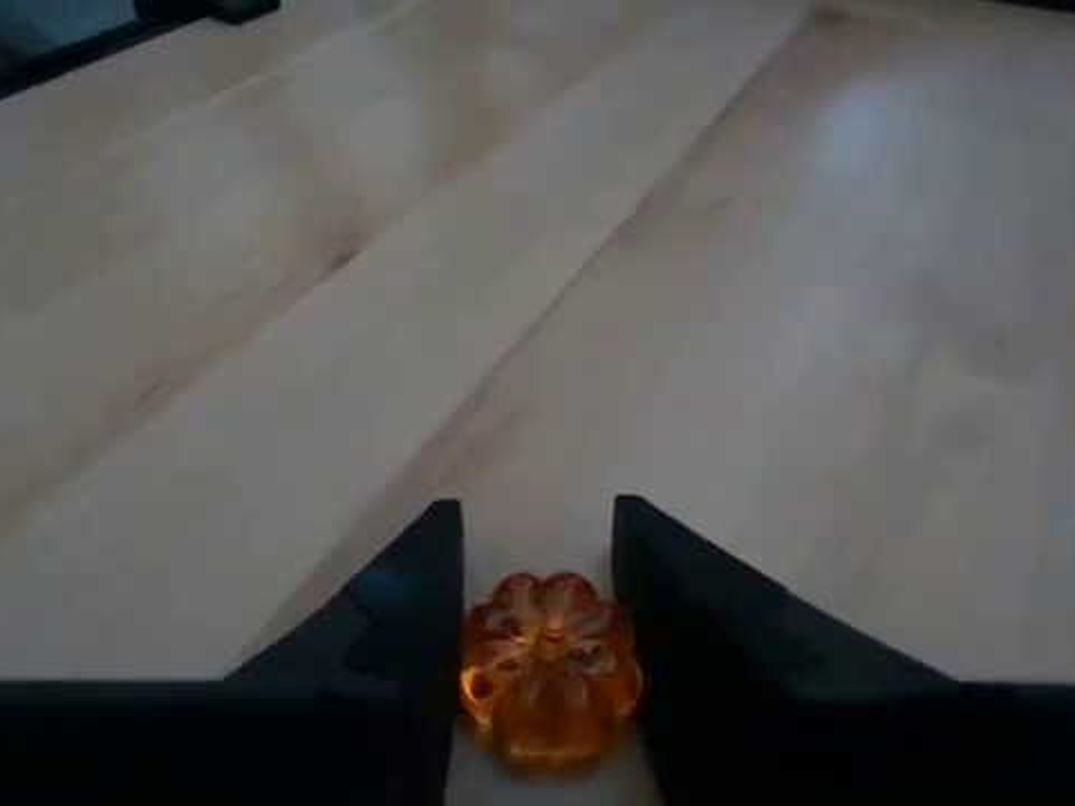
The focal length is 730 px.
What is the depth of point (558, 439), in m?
0.113
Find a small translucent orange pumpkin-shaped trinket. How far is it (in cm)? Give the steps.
Position in the image: (549, 668)
Edge pixels: (459, 676), (638, 668)
Size in pixels = √((638 - 459)² + (676 - 668)²) = 179 px
Physical size ≈ 2.1 cm
Distance from the camera = focal length · physical size / size in pixels = 730 · 2.1 / 179 = 8.6 cm
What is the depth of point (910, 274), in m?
0.144
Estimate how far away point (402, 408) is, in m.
0.121
